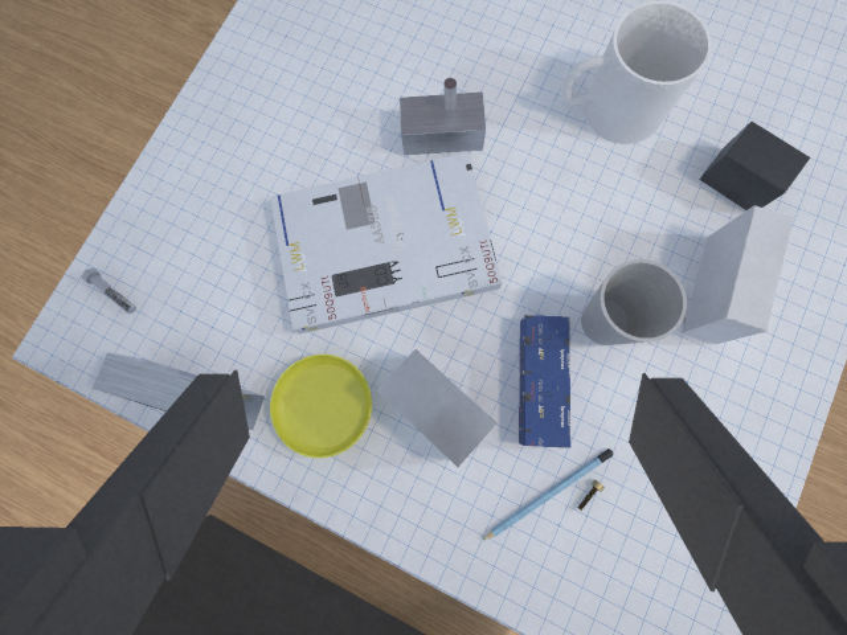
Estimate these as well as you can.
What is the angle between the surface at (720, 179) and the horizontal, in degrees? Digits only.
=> 90
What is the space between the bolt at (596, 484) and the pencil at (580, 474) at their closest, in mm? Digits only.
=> 8
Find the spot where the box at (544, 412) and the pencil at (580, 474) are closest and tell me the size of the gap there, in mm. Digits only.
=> 25
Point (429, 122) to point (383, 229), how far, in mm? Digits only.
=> 120
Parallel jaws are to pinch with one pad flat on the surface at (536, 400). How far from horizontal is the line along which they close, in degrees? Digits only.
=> 90
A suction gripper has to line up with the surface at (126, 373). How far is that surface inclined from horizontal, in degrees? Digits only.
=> 0
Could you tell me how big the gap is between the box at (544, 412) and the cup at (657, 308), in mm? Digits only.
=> 16
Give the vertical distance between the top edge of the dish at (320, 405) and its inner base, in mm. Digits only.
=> 15
